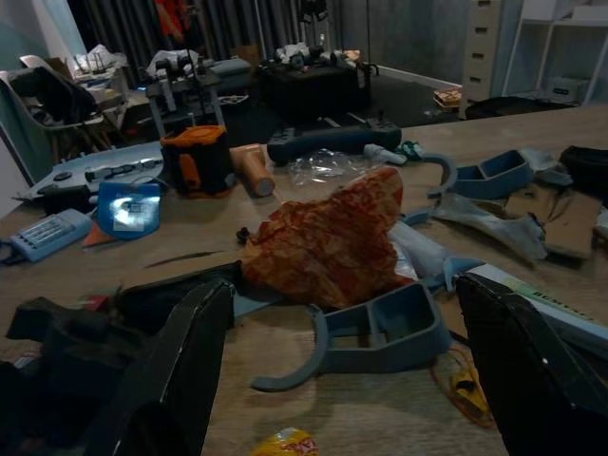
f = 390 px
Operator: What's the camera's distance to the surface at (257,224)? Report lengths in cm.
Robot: 45.4 centimetres
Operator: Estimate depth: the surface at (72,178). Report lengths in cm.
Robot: 63.3 centimetres
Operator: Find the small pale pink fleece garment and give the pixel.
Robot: Small pale pink fleece garment not visible
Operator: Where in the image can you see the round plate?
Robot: No round plate in this image
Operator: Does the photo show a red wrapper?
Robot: Yes
